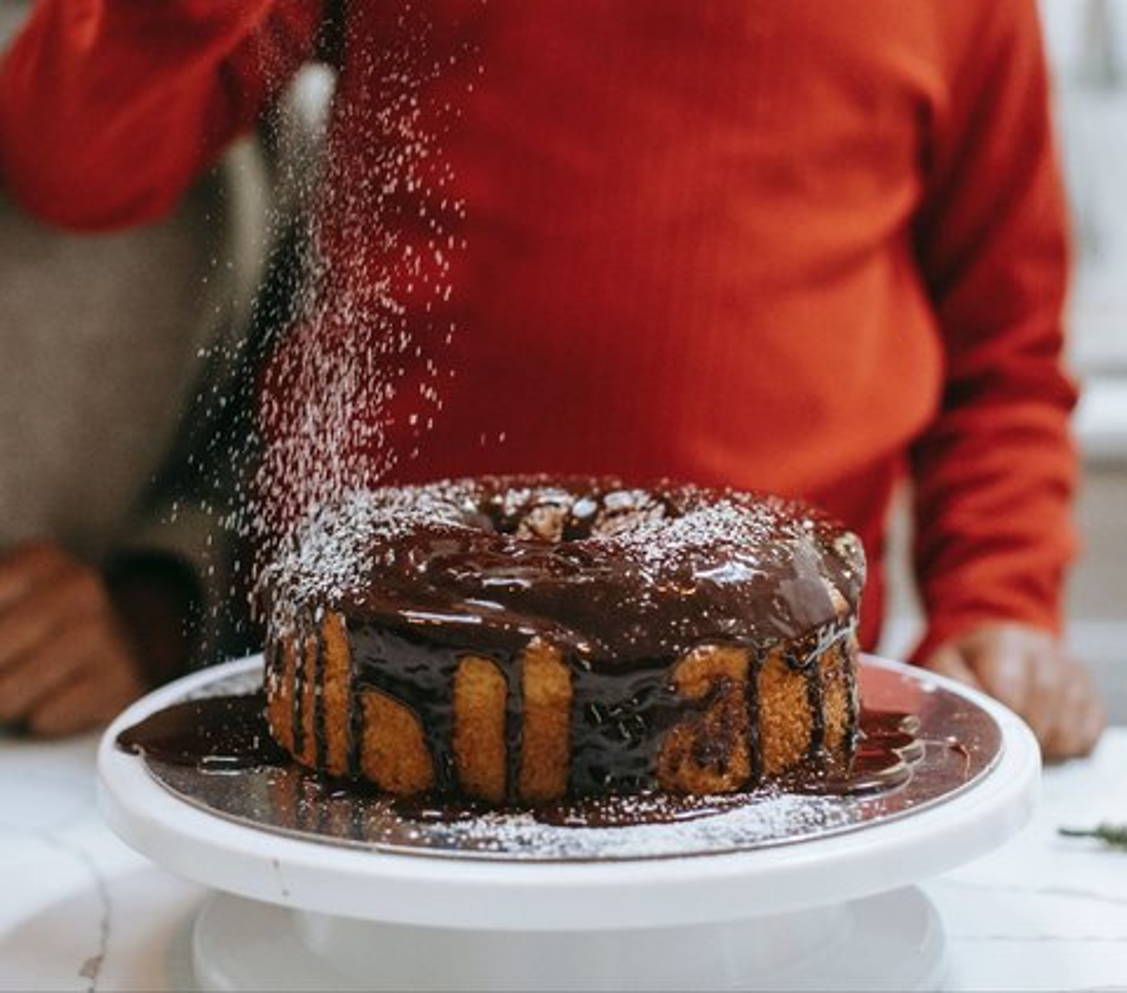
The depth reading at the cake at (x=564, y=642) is 813mm.
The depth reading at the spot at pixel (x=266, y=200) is 1151mm.
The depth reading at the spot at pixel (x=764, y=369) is 1182mm.
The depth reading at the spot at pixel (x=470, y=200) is 1142mm.
